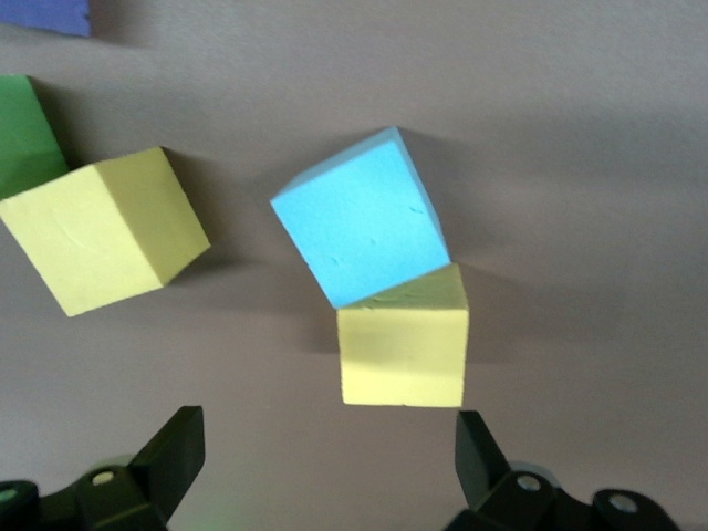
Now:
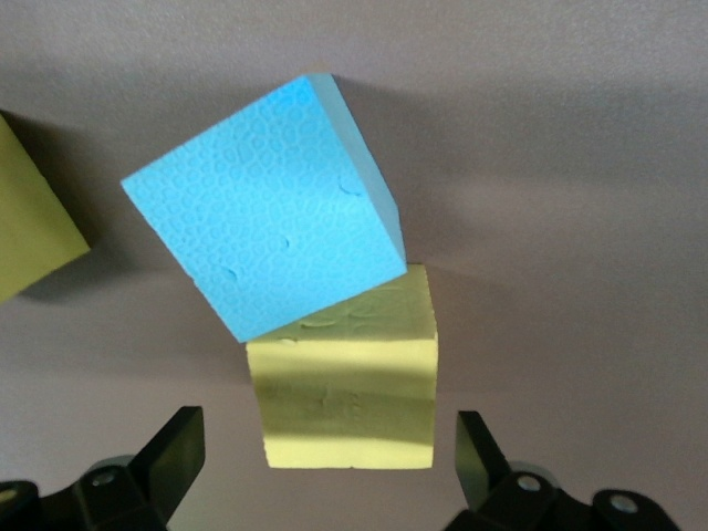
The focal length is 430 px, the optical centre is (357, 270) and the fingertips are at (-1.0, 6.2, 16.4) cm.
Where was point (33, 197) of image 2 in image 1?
[181, 208]
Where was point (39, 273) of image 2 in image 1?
[186, 261]
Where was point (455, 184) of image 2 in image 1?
[482, 202]
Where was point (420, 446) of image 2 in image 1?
[453, 389]
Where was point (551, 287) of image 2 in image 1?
[554, 281]
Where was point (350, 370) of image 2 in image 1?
[407, 330]
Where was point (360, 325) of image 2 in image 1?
[413, 300]
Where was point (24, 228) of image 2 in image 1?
[178, 230]
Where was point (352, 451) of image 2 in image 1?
[404, 392]
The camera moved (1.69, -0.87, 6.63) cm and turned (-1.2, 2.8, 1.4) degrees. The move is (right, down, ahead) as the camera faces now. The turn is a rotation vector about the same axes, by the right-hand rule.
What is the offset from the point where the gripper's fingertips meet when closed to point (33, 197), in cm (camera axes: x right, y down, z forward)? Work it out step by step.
Same point in image 1: (181, 208)
Lens distortion: small
Without the rotation = (181, 208) rotated by (1.2, -2.8, -1.4) degrees = (154, 202)
Disparity in x = 154 - 33 = 121 px
Pixels from centre = 154 - 357 = -203 px
Depth = (focal length · move right - pixels from centre · move ahead) / disparity = (430 · 1.69 - (-203) · 6.63) / 121 = (726.7 - (-1345.89)) / 121 = 2072.59 / 121 = 17.1 cm
Right of the camera = (x - centre x) · depth / focal length = (33 - 357) · 17.1 / 430 = -12.9 cm
Down from the camera = (y - centre y) · depth / focal length = (197 - 270) · 17.1 / 430 = -2.9 cm
Offset = (right, down, depth) - fingertips = (-12.9, -2.9, 17.1) - (-1.0, 6.2, 16.4) = (-11.9, -9.1, 0.7) cm
Between the fingers? no
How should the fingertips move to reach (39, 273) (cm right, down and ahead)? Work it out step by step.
Same point in image 1: (186, 261)
Lens distortion: small
Without the rotation = (186, 261) rotated by (1.2, -2.8, -1.4) degrees = (161, 256)
Disparity in x = 161 - 39 = 122 px
Pixels from centre = 161 - 357 = -196 px
Depth = (focal length · move right - pixels from centre · move ahead) / disparity = (430 · 1.69 - (-196) · 6.63) / 122 = (726.7 - (-1299.48)) / 122 = 2026.18 / 122 = 16.6 cm
Right of the camera = (x - centre x) · depth / focal length = (39 - 357) · 16.6 / 430 = -12.3 cm
Down from the camera = (y - centre y) · depth / focal length = (273 - 270) · 16.6 / 430 = 0.1 cm
Offset = (right, down, depth) - fingertips = (-12.3, 0.1, 16.6) - (-1.0, 6.2, 16.4) = (-11.3, -6.1, 0.2) cm
Between the fingers? no
